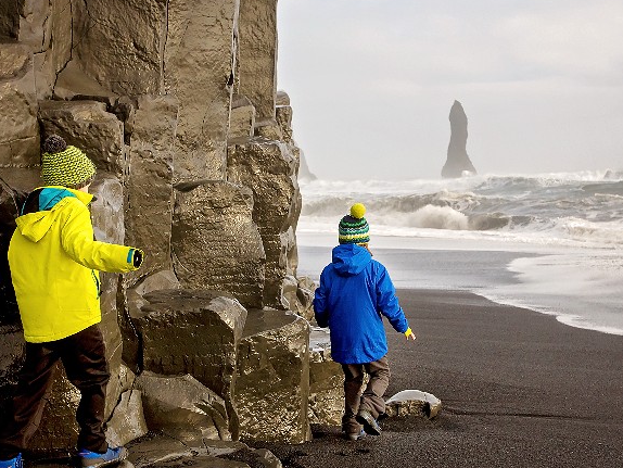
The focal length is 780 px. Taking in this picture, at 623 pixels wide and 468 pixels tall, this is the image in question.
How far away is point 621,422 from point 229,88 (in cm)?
342

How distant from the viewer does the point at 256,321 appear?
4.63 meters

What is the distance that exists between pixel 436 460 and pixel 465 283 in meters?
7.99

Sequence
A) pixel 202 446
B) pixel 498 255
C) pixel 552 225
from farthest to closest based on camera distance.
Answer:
pixel 552 225 → pixel 498 255 → pixel 202 446

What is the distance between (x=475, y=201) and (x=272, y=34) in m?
26.3

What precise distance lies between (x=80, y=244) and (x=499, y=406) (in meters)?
3.40

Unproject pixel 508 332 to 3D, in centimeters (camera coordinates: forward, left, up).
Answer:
(801, -204, -102)

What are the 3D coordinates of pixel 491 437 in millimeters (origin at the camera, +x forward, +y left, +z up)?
(4607, -1068, -1207)

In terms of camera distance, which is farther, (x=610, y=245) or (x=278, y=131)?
(x=610, y=245)

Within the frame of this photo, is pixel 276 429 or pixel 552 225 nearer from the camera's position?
pixel 276 429

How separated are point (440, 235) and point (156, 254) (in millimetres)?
17821

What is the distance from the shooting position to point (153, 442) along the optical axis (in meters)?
3.86

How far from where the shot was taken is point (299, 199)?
21.3 feet

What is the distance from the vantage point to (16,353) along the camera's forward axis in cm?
357

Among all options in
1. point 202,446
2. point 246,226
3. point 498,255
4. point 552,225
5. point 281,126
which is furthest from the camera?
point 552,225

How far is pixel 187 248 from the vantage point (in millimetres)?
4840

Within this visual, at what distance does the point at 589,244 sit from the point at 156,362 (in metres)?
15.9

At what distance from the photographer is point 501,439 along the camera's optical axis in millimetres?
4558

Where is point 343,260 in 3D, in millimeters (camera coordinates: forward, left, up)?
(4632, -190, -154)

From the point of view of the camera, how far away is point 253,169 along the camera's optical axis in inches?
221

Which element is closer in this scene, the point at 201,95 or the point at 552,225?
the point at 201,95

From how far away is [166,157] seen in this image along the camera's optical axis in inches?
181

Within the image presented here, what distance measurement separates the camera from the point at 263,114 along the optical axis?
671 cm
